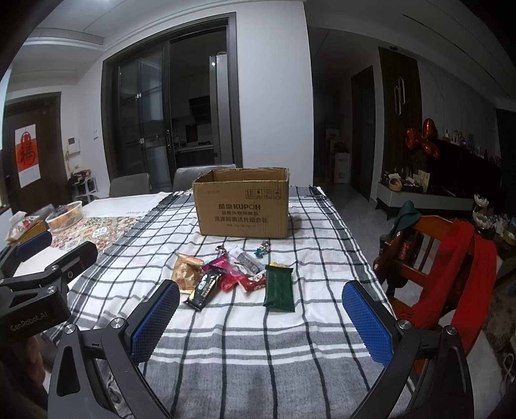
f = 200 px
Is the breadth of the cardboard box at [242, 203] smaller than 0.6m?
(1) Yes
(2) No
(1) Yes
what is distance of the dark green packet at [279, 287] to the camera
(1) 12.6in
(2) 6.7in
(1) 12.6in
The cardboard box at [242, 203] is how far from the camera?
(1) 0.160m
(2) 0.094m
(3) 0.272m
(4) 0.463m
(4) 0.463m
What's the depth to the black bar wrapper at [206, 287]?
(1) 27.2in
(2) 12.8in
(2) 12.8in
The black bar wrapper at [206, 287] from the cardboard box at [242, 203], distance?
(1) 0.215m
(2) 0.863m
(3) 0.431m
(1) 0.215m
